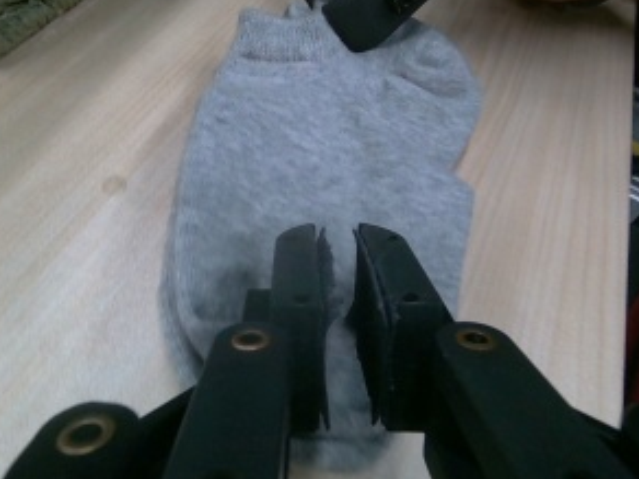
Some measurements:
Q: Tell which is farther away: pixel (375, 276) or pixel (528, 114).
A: pixel (528, 114)
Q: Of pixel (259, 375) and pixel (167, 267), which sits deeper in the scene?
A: pixel (167, 267)
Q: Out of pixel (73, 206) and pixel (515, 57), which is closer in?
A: pixel (73, 206)
